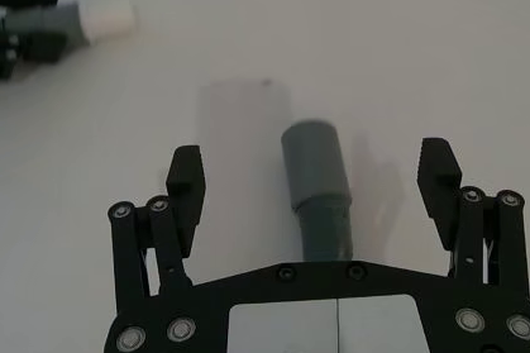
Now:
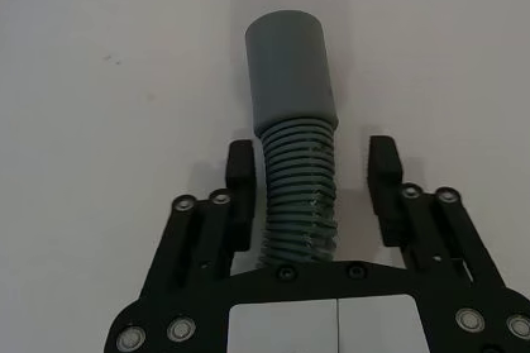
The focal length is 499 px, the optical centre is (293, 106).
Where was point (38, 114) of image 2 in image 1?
hidden
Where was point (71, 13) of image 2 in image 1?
[143, 115]
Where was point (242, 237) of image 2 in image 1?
hidden
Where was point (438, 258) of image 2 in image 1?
on the gripper
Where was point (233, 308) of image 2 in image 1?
on the gripper
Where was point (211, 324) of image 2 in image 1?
on the gripper
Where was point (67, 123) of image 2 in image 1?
hidden
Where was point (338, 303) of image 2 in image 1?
on the gripper
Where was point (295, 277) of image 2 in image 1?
on the gripper
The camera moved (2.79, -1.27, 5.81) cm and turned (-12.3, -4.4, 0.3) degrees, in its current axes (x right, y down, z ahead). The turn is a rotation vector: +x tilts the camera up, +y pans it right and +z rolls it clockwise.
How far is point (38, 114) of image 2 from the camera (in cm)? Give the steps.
Match in image 1: hidden, so can't triangulate
Estimated depth ≈ 17.0 cm
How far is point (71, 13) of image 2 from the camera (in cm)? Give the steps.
Match in image 1: (143, 115)
Lens distortion: small
Corrected for the turn = (143, 115) rotated by (12.3, 4.4, -0.3) degrees = (181, 8)
Shift in x = 181 - 71 = 110 px
Pixels from centre = 181 - 293 = -112 px
Depth = (focal length × move right - pixels from centre × move ahead) / shift = (499 × 2.79 - (-112) × 5.81) / 110 = (1392.21 - (-650.72)) / 110 = 2042.93 / 110 = 18.6 cm
